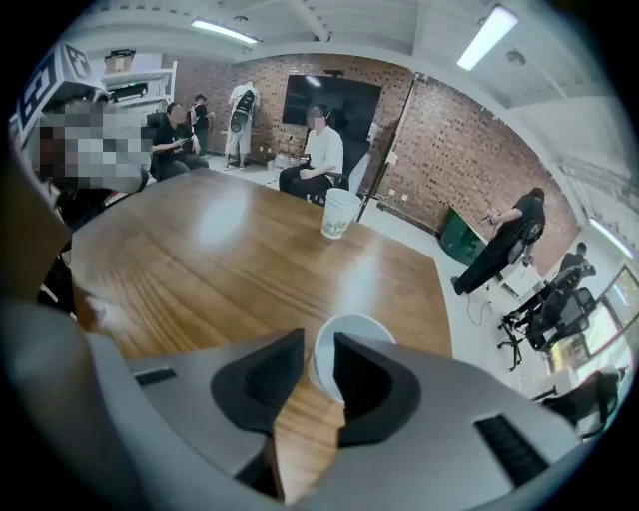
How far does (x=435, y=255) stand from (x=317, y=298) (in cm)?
240.7

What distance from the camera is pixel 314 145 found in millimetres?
1344

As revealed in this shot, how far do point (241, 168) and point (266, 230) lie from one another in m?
3.25

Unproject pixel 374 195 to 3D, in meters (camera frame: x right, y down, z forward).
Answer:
(1.013, -1.031, 2.498)

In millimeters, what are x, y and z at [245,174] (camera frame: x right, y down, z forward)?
(-1384, -1494, 2507)

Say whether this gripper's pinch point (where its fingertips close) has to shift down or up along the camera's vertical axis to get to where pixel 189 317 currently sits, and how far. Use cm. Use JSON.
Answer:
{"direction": "down", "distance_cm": 3.2}

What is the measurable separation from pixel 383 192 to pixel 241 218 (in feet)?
8.72

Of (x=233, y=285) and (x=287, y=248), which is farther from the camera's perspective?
(x=287, y=248)

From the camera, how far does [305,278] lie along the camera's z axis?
24.3 cm

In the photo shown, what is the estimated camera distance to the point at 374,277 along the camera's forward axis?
27.8 cm

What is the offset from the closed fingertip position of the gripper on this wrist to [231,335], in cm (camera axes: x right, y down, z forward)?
(-9.8, 4.8, 4.8)

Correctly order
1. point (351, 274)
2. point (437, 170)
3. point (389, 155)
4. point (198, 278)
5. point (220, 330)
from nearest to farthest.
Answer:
point (220, 330) → point (198, 278) → point (351, 274) → point (389, 155) → point (437, 170)

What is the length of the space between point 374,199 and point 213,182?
8.506 feet

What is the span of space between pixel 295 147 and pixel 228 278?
9.085 ft

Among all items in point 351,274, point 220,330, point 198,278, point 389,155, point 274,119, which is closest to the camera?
point 220,330

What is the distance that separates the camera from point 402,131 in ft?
5.74

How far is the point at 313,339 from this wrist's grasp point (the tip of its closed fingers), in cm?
8.9

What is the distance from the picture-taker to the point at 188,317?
0.495 feet

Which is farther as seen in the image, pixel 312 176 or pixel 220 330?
pixel 312 176

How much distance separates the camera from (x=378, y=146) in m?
2.03

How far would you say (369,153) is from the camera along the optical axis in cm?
214.0

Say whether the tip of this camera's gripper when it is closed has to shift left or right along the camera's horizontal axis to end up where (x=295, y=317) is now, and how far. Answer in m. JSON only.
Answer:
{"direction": "left", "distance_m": 0.024}

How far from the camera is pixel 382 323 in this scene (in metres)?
0.21

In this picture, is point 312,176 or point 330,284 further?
point 312,176

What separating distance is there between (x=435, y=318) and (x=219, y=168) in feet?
12.18

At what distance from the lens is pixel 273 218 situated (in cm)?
35.1

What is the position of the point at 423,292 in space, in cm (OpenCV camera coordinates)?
(22.5, 8.6, 27.7)
